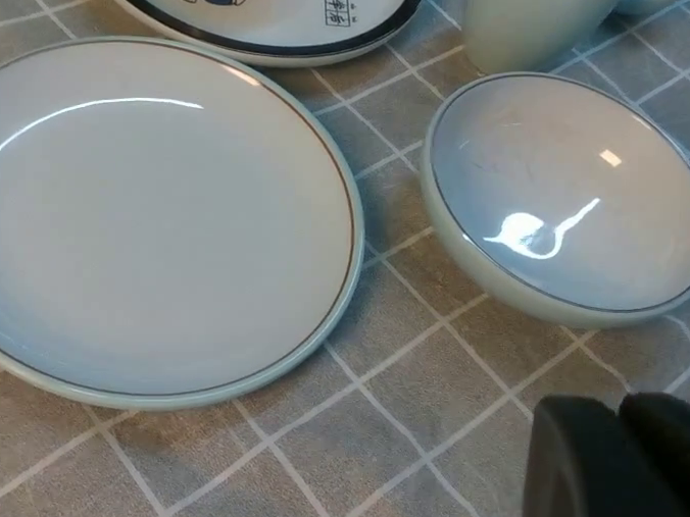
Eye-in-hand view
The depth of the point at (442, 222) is 37.9 cm.
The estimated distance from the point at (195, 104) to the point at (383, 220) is 9.9 cm.
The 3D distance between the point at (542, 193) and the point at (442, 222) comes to 8.8 cm.
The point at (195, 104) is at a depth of 40.8 cm.
